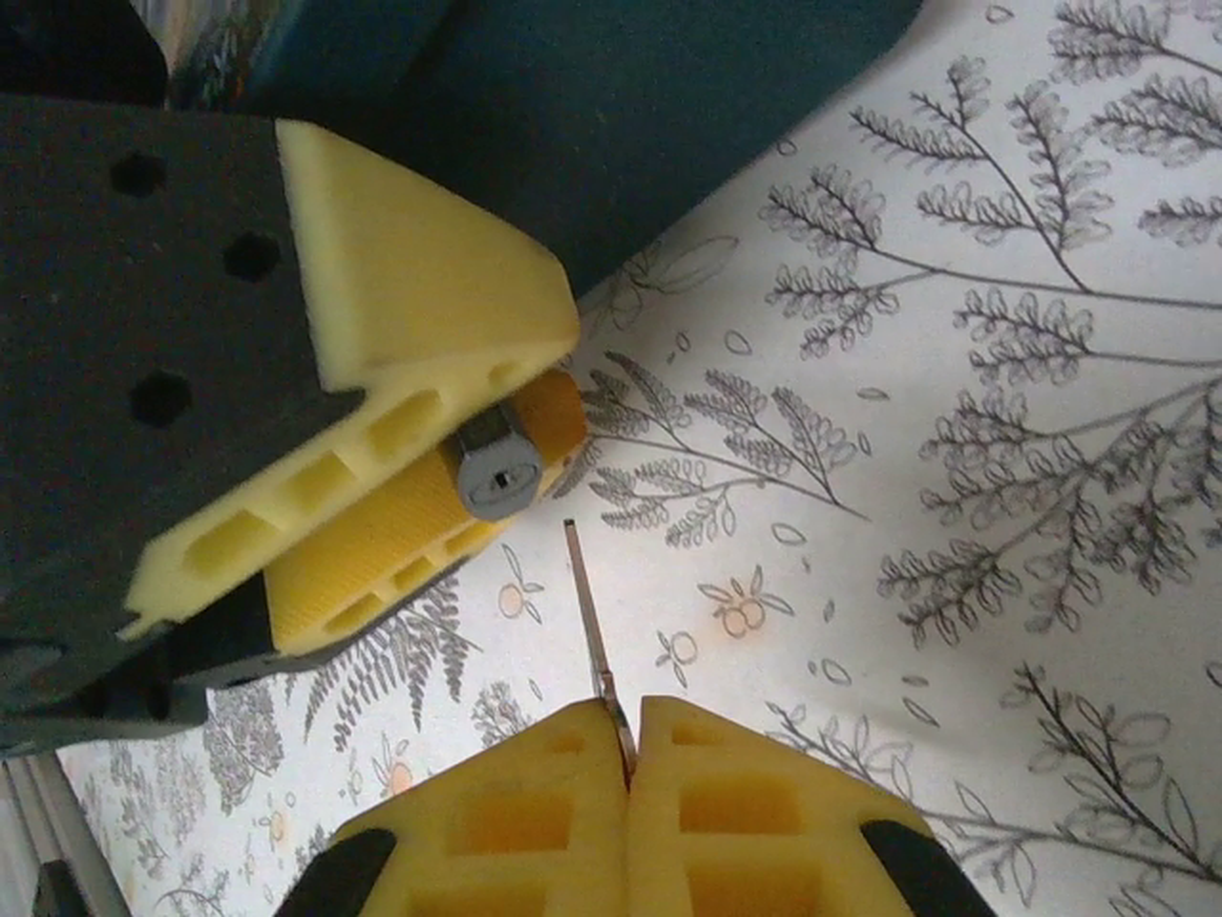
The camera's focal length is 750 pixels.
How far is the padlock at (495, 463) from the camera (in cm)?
10.5
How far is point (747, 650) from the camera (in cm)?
13.1
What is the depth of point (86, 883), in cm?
39.3
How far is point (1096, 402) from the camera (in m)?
0.098
